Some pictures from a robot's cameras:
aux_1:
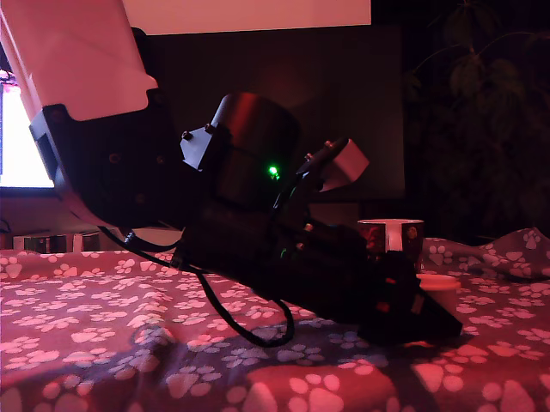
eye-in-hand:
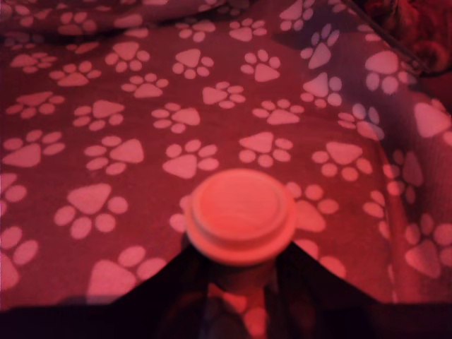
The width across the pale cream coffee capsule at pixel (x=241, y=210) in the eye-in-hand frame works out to 1.4 in.
